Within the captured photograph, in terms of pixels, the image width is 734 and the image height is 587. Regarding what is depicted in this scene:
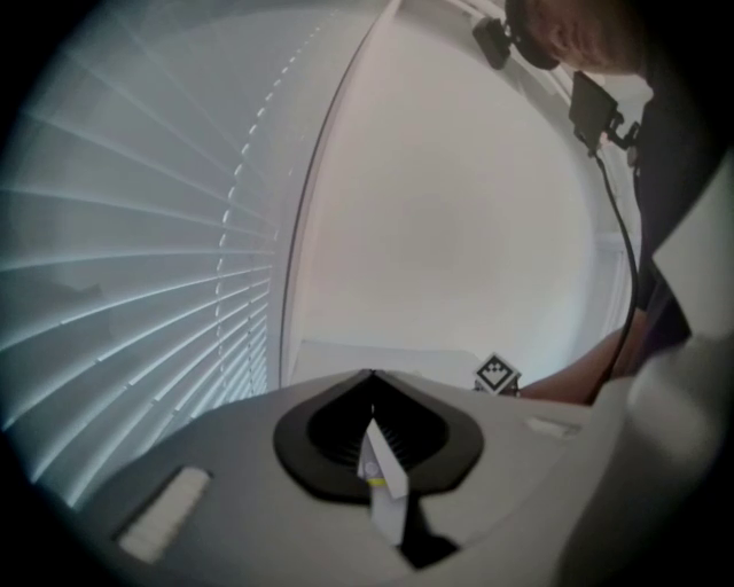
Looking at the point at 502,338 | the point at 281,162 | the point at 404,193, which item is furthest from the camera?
the point at 502,338

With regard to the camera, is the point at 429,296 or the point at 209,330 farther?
the point at 429,296

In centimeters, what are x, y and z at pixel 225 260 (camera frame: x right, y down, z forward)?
(-16.9, -3.7, 17.4)

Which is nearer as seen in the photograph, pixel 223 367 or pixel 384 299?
pixel 223 367

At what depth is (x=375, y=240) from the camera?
58.2 cm

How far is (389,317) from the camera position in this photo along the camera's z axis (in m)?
0.648

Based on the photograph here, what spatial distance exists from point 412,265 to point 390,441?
58.1cm

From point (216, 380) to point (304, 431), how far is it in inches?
8.54

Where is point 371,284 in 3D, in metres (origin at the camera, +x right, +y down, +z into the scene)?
(0.018, -0.024, 0.614)

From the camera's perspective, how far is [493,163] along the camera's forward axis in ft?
1.872

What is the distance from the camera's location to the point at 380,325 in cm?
65.1

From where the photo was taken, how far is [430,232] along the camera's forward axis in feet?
1.958

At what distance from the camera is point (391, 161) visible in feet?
1.711

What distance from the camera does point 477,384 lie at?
27.5 centimetres

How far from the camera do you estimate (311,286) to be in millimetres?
588

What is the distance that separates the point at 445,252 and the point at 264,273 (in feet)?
1.981

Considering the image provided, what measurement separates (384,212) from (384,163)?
0.180m
